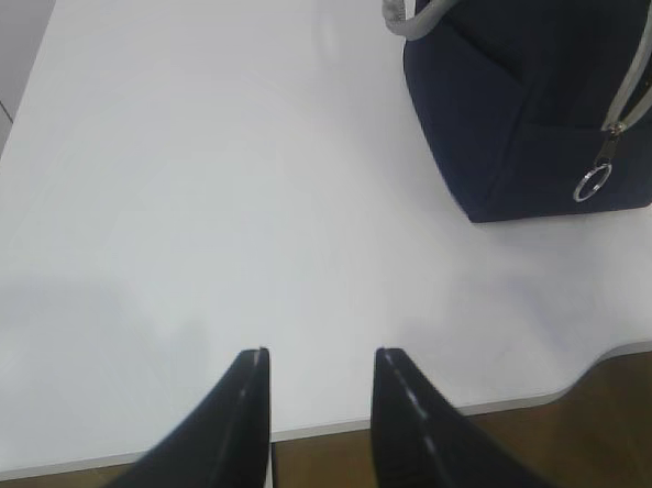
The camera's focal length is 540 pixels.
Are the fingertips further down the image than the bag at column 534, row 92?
Yes.
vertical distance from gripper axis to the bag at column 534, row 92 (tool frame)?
42 mm up.
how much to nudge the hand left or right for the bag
127 mm to the right.
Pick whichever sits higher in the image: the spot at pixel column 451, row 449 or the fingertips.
The fingertips.
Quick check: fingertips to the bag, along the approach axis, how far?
231 mm.
